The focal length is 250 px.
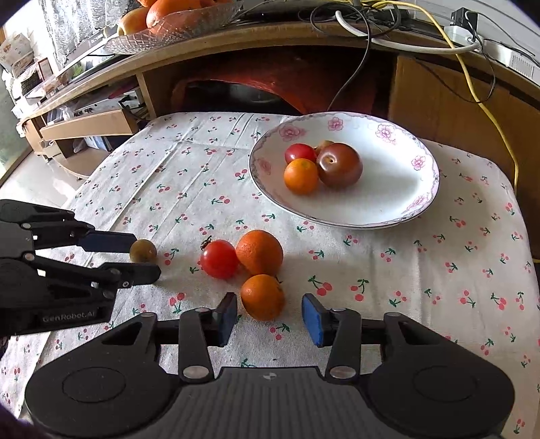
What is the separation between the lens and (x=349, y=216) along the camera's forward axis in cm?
19.0

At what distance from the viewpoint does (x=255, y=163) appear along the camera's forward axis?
0.21 metres

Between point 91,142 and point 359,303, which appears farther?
point 91,142

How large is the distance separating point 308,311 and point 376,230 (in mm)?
106

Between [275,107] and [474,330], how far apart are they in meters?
0.39

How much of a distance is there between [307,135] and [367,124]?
0.07 metres

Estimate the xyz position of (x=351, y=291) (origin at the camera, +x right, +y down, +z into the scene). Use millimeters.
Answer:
(54, 36, 160)

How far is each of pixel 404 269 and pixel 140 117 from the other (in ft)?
1.45

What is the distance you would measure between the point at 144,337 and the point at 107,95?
0.56 meters

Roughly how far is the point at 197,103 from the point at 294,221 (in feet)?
1.04

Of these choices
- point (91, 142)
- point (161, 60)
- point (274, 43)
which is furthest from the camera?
point (91, 142)

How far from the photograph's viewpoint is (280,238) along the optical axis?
196 mm

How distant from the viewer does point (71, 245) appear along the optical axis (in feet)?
0.47

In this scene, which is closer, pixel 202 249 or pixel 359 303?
pixel 359 303

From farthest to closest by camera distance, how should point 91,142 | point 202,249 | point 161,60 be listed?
1. point 91,142
2. point 161,60
3. point 202,249

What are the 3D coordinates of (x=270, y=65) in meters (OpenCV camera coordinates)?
(-0.002, -0.268, 0.322)

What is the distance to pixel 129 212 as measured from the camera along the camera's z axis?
0.23m

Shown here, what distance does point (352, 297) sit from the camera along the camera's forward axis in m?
0.16

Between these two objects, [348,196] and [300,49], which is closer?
[348,196]

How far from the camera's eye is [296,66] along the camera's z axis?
0.31 meters

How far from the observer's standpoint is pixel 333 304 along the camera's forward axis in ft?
0.51

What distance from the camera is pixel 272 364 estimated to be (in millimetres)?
137

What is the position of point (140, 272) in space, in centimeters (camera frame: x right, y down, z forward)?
(-9.0, 2.4, 15.6)
